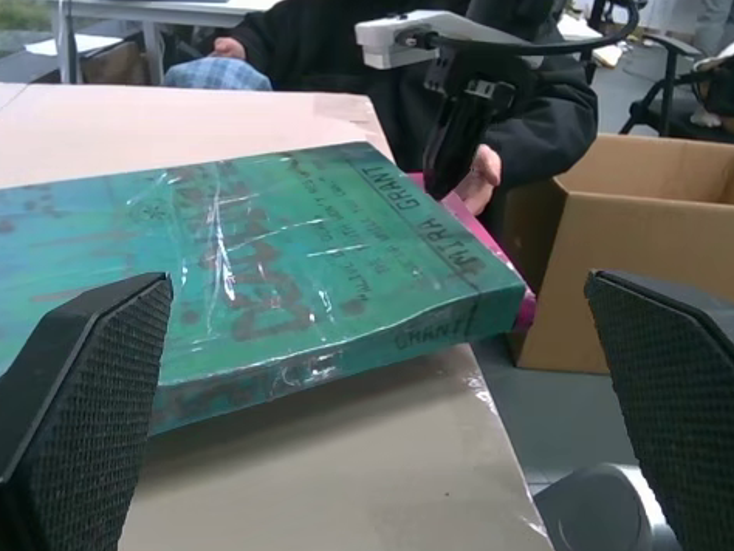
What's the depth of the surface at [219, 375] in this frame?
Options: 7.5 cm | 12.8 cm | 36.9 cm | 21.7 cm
21.7 cm
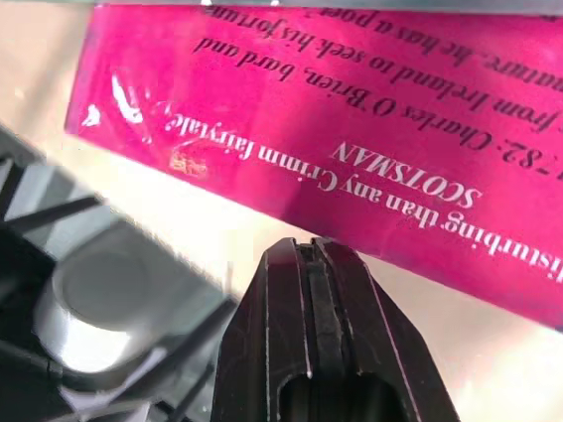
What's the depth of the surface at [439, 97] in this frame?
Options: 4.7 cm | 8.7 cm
8.7 cm
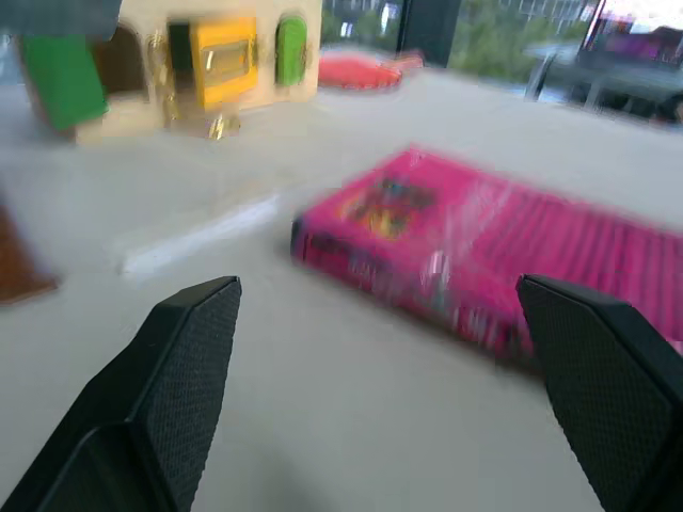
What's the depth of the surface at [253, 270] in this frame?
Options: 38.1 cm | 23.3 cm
23.3 cm
